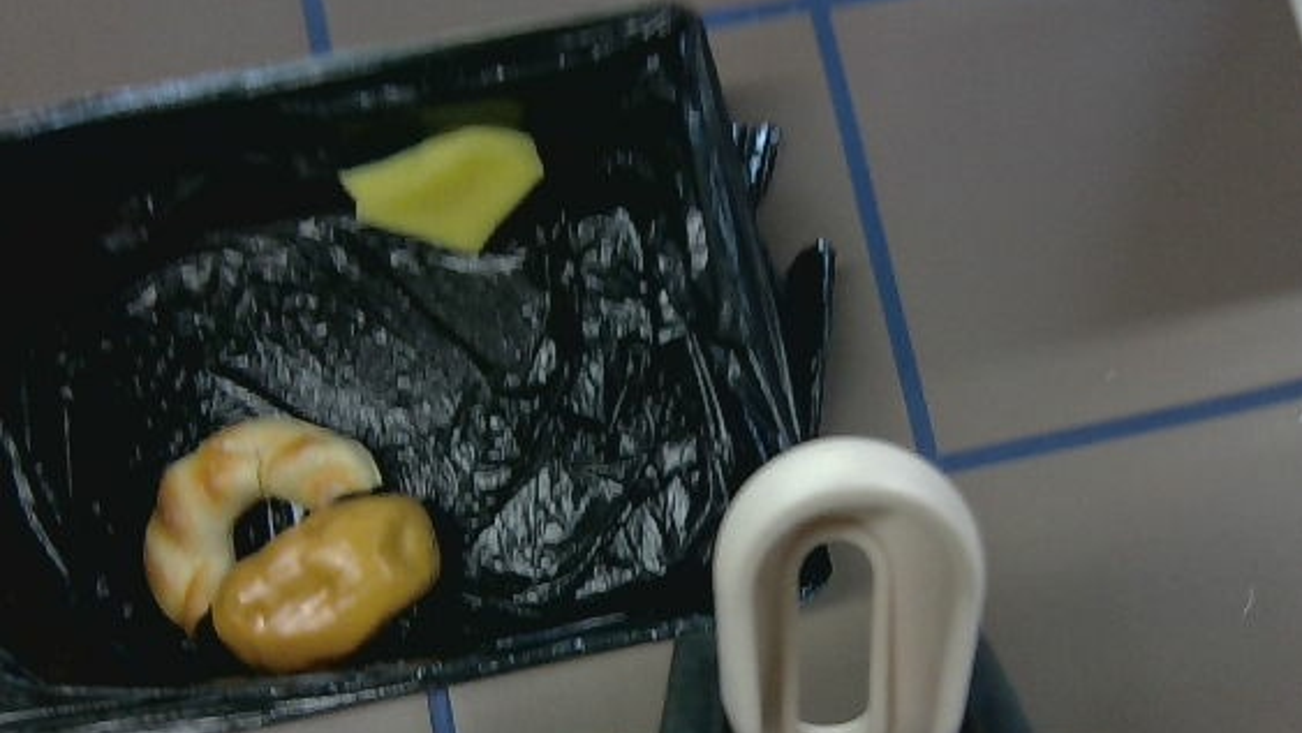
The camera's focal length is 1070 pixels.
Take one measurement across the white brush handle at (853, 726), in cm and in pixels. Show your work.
Real size ≈ 2.8 cm
Opposite edges: (731, 726), (958, 726)
Size in the image = 958 - 731 = 227 px
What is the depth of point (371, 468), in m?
0.48
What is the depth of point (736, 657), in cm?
13.0
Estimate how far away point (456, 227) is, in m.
0.50
